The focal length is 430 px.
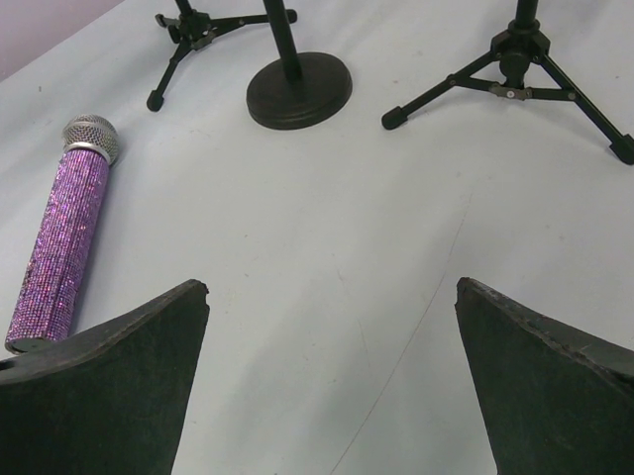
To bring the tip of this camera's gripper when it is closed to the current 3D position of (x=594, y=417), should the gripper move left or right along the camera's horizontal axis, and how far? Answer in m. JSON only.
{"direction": "right", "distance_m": 0.042}

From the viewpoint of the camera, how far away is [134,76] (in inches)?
21.21

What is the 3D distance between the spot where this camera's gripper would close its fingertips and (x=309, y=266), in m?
0.170

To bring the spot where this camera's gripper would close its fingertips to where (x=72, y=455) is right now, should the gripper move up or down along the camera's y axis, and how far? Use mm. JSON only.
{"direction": "down", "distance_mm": 20}

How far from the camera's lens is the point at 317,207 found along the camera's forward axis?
0.350 meters

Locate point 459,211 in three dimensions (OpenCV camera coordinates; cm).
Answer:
(10.8, -2.0, 31.8)

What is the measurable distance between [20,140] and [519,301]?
0.557 meters

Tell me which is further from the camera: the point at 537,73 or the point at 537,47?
the point at 537,73

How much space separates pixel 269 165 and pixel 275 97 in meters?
0.081

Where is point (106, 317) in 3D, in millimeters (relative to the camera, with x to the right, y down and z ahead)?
(-162, 62, 332)

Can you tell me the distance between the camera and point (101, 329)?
10.0 centimetres

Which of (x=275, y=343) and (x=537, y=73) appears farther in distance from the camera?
(x=537, y=73)

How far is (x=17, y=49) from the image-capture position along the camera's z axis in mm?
657

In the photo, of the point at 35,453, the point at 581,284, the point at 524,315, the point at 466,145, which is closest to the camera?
the point at 35,453

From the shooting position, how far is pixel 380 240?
1.042ft

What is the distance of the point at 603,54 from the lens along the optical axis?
38.3cm

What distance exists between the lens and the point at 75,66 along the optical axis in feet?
1.936

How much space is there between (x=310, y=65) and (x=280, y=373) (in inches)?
12.37

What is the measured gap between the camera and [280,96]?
42.2 centimetres

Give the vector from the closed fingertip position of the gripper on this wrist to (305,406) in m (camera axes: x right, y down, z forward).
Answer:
(-0.012, 0.086, 0.111)

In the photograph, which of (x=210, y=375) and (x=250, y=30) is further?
(x=250, y=30)

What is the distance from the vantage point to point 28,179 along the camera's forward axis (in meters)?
0.459

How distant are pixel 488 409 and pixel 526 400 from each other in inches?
1.03

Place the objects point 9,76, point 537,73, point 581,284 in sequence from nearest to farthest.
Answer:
1. point 581,284
2. point 537,73
3. point 9,76

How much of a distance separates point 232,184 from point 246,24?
256mm

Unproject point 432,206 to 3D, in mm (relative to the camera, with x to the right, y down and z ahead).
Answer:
(89, -24, 326)

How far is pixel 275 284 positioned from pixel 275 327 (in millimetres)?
34
